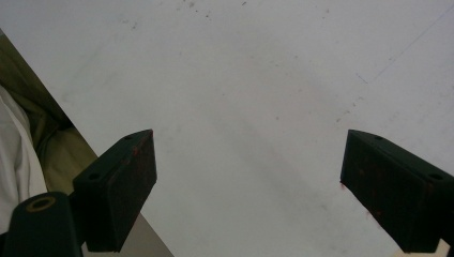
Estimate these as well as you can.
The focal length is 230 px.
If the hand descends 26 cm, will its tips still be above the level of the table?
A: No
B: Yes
A
